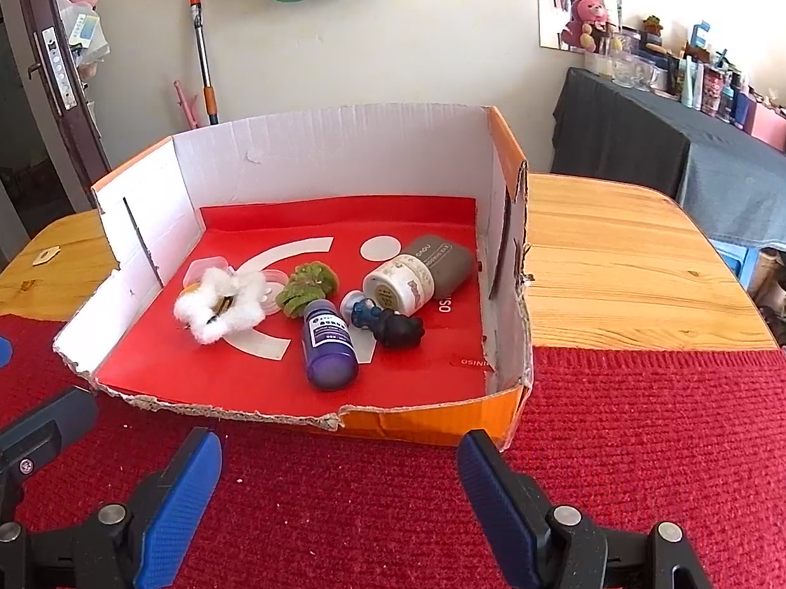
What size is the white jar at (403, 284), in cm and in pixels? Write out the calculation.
Real size ≈ 3.9 cm
Edge pixels: (377, 303), (427, 268)
Apparent size = √((427 − 377)² + (303 − 268)²) = 61 px
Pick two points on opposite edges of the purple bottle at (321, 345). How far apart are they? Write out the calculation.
Real size ≈ 2.5 cm
Edge pixels: (303, 347), (350, 342)
Apparent size = √((350 − 303)² + (347 − 342)²) = 47 px
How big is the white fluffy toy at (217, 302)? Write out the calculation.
Real size ≈ 6.5 cm
Edge pixels: (176, 318), (266, 284)
Apparent size = √((266 − 176)² + (318 − 284)²) = 96 px
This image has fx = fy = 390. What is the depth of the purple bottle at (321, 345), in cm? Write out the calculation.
Depth = focal length × real size ÷ apparent size = 390 × 2.5 ÷ 47 = 20.7 cm
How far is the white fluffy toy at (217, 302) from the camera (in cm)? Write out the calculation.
Depth = focal length × real size ÷ apparent size = 390 × 6.5 ÷ 96 = 26.4 cm
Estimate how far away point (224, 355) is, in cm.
24.6
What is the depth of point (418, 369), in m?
0.21
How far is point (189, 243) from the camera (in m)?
0.35
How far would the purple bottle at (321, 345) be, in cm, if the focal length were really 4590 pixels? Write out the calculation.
Depth = focal length × real size ÷ apparent size = 4590 × 2.5 ÷ 47 = 244.1 cm
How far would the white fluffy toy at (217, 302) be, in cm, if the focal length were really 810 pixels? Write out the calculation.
Depth = focal length × real size ÷ apparent size = 810 × 6.5 ÷ 96 = 54.8 cm
